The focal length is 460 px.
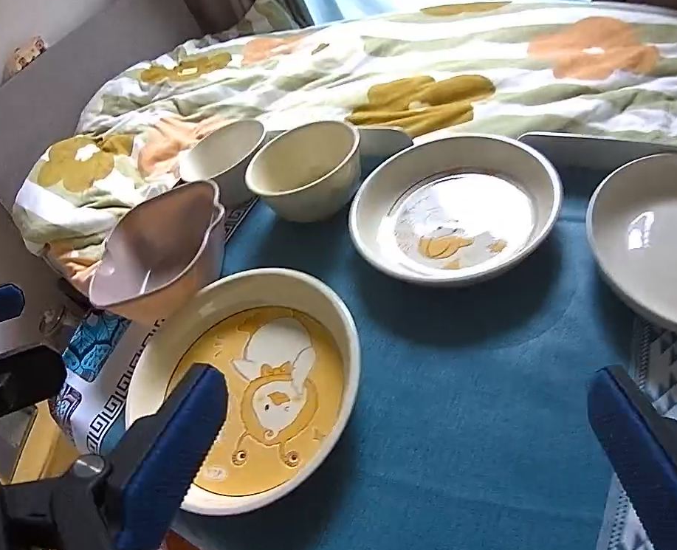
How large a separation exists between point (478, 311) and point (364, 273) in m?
0.103

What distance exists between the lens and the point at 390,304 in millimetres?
347

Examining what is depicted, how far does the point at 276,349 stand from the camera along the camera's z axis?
0.346 metres

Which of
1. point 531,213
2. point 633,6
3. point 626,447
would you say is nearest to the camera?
point 626,447

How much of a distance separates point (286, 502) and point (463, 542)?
0.117 metres

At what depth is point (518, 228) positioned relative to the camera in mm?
340

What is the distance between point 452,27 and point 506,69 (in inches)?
10.78

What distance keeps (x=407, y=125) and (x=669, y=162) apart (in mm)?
561

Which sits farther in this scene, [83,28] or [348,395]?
[83,28]

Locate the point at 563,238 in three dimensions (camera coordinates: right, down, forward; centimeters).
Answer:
(17.5, -2.7, 32.4)

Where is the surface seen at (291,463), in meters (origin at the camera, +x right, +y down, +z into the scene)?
(-0.034, 0.126, 0.284)

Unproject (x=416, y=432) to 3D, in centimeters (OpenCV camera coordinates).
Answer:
(4.7, 10.1, 27.7)

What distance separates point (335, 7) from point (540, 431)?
5.496ft

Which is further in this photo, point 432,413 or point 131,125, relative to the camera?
point 131,125

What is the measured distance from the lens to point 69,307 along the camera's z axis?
4.173 feet

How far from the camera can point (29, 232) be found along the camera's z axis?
950 millimetres

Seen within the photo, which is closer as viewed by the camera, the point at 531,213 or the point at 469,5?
the point at 531,213

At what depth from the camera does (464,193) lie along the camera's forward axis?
0.385 meters

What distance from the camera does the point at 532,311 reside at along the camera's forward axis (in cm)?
29.7

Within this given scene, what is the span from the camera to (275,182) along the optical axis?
446mm

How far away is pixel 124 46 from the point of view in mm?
1355

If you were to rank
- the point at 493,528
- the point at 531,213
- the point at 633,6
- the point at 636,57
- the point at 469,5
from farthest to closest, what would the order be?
the point at 469,5, the point at 633,6, the point at 636,57, the point at 531,213, the point at 493,528
